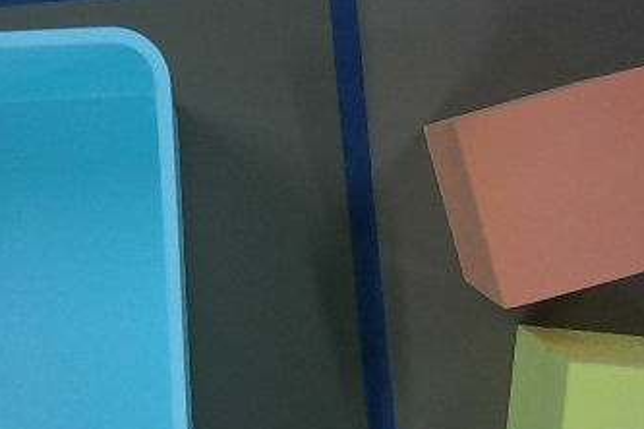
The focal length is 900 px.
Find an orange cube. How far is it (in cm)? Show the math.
Location: (559, 180)
Edges: (537, 95), (588, 284)
Span in pixels = √((588 − 537)² + (284 − 95)²) = 196 px
Real span ≈ 6.0 cm
Depth = focal length × real span / span in pixels = 900 × 6.0 / 196 = 27.6 cm
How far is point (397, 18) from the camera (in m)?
0.330
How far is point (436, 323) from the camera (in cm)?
33.6
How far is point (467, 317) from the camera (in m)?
0.335
